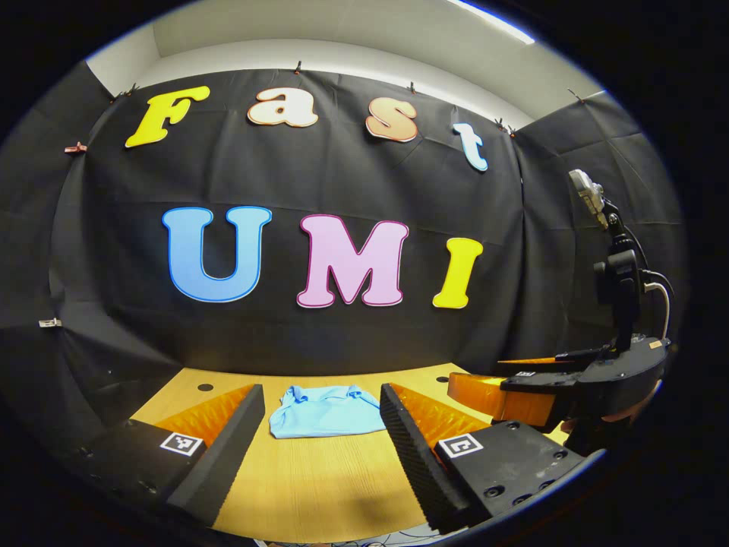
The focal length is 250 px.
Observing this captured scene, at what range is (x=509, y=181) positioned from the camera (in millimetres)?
879

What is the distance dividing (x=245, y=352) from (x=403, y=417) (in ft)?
2.39

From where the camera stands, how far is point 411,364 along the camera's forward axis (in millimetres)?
855

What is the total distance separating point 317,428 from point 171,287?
61.0 centimetres

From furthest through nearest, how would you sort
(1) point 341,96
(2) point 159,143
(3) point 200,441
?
(1) point 341,96 → (2) point 159,143 → (3) point 200,441

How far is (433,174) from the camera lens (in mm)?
781

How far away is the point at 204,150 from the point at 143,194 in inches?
10.15

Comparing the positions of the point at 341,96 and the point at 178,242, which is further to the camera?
the point at 341,96

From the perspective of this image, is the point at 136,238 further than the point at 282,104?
No

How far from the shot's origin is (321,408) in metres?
0.57

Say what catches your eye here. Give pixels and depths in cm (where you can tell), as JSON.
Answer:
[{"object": "wooden table", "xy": [319, 478]}, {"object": "light blue shirt", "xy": [326, 410], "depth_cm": 55.9}, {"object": "dark mount", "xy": [613, 259]}]

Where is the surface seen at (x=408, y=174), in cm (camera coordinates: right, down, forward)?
(15.9, -37.6, 75.7)

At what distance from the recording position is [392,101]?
0.72 m

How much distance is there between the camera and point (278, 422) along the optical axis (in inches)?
18.45

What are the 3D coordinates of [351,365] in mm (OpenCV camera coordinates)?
(-36, 355, 788)

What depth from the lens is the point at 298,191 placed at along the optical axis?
667 millimetres

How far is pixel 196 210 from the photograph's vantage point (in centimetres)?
56.5

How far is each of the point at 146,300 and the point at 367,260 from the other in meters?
0.73
